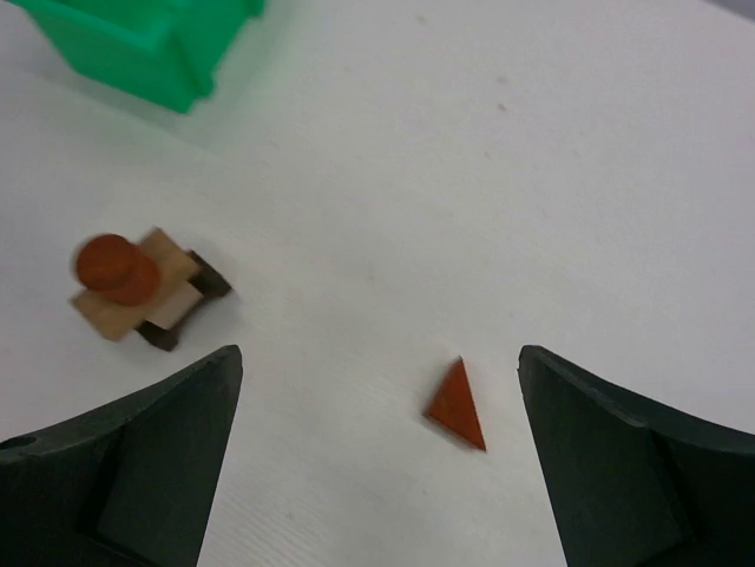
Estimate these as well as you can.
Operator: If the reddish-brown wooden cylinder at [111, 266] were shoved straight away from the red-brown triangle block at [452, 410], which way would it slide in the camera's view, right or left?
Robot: left
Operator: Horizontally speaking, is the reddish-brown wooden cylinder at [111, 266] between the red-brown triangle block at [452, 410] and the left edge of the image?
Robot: yes
